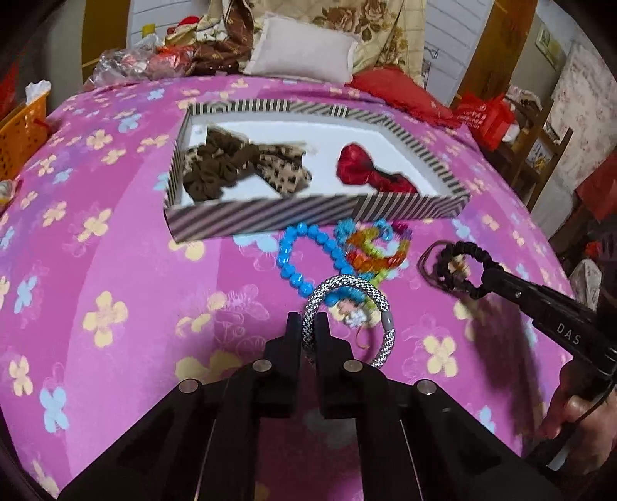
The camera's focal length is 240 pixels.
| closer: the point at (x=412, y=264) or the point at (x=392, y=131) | The point at (x=412, y=264). |
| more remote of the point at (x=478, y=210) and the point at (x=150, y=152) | The point at (x=478, y=210). |
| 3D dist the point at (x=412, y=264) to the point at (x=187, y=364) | 19.1 cm. |
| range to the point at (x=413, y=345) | 15.1 cm. |
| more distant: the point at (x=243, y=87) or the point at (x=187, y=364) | The point at (x=243, y=87). |
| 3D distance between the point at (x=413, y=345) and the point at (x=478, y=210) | 29.5 cm. |
